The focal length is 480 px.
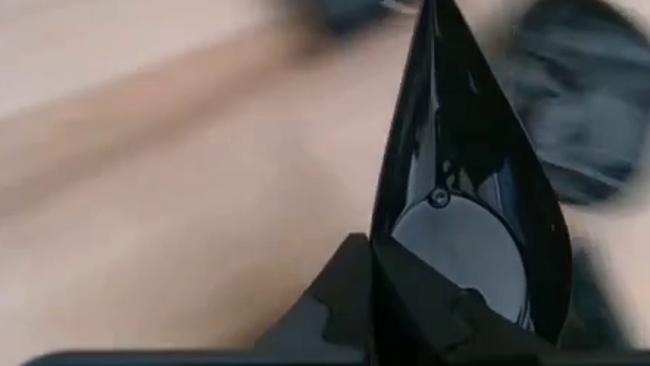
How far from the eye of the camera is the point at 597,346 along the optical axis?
196mm

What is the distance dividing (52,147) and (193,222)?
4.9 centimetres

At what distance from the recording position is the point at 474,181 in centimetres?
10.9

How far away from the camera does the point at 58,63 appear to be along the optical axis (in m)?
0.150

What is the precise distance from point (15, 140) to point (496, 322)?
14.7 cm

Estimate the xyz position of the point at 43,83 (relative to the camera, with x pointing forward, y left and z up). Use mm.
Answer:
(149, 88, 31)

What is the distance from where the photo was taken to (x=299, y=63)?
0.571 ft

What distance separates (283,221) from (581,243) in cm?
13.4

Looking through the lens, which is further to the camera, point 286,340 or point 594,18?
point 594,18

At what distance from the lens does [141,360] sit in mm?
36

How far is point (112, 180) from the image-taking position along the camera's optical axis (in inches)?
6.05

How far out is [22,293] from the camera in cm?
14.5

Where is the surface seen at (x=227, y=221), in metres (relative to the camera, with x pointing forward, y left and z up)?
(0.164, 0.033, -0.013)

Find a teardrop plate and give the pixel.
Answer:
[472,194]

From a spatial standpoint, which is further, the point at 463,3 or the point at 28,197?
the point at 463,3

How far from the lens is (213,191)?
0.535 ft

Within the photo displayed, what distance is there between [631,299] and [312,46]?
7.20 inches

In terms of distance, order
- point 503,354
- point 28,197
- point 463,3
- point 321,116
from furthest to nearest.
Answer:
point 463,3
point 321,116
point 28,197
point 503,354
